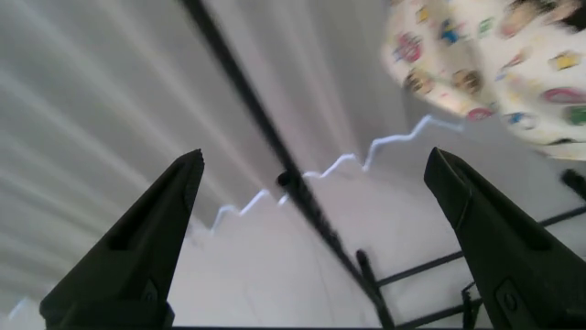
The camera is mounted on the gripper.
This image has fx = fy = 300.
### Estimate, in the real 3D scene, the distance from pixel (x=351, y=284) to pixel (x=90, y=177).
approximately 103 centimeters

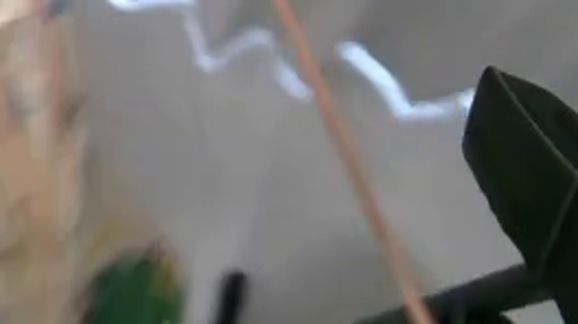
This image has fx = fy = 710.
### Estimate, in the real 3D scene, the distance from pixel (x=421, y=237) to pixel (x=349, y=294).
approximately 17 centimeters

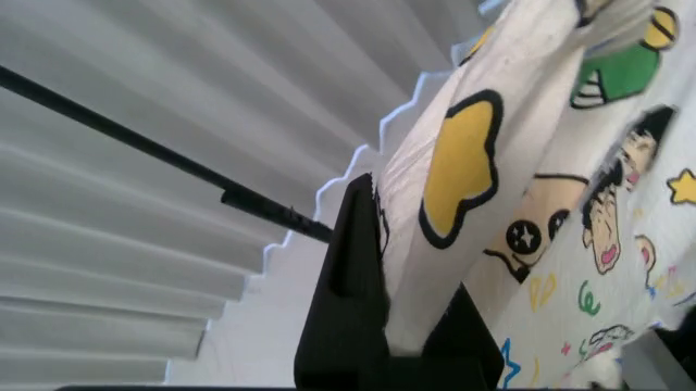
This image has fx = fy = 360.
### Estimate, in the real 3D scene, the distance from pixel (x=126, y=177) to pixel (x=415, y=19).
approximately 109 centimeters

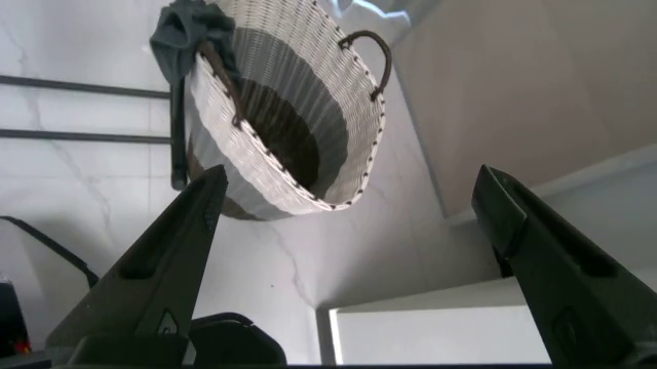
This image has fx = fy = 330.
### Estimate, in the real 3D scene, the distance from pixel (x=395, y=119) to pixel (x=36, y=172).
approximately 111 centimeters

